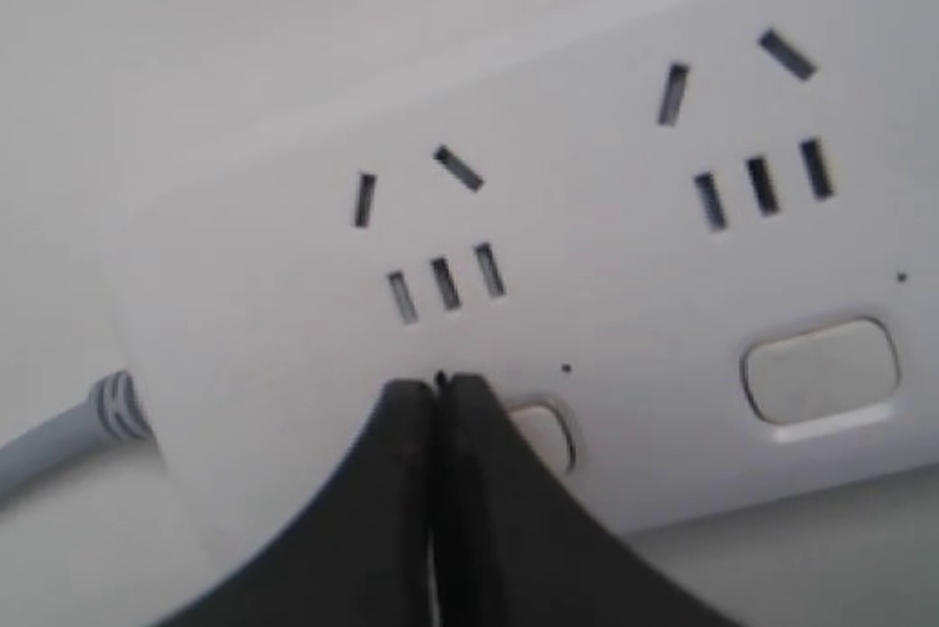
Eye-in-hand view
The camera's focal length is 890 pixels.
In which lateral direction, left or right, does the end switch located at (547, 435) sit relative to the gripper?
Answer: right
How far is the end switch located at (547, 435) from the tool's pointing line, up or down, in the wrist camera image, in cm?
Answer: up 0.4
